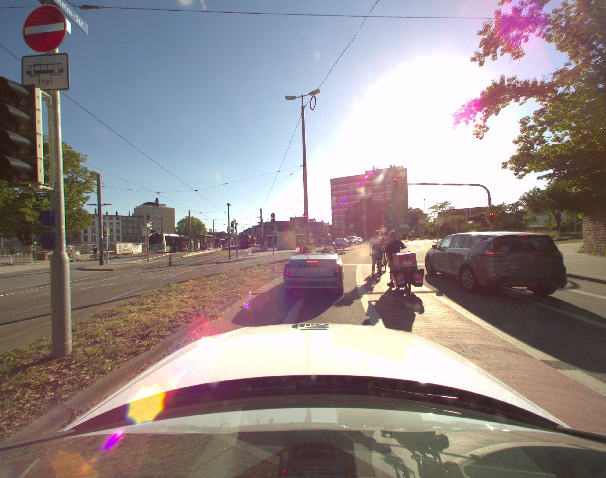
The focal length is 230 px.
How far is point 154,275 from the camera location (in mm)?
11609

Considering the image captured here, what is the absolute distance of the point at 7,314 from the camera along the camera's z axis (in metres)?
5.42

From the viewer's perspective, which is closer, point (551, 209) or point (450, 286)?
point (450, 286)

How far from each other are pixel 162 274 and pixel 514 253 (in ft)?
45.7

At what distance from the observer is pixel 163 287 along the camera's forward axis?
23.4 feet

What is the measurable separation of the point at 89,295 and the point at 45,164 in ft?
22.0

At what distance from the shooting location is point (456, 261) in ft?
22.4

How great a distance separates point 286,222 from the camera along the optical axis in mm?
72708

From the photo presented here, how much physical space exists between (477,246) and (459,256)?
2.38ft

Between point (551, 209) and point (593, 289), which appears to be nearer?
point (593, 289)

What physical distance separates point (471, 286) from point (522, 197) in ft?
185

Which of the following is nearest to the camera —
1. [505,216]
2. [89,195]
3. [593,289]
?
[593,289]

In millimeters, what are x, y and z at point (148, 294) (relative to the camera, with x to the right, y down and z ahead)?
(-4300, 1533, 6146)

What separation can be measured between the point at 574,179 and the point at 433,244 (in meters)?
11.8

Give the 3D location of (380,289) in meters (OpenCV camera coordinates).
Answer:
(2.18, 1.53, 6.81)

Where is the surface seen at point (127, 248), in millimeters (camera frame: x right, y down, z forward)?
(-28412, 1698, 35782)

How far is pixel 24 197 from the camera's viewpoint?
35.0 metres

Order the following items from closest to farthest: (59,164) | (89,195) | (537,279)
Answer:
(59,164), (537,279), (89,195)

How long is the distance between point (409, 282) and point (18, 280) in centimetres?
1878

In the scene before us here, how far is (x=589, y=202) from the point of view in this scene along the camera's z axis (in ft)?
40.0

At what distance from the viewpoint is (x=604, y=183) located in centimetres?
1126

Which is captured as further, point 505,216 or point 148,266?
point 505,216

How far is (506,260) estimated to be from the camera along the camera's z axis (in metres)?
5.37
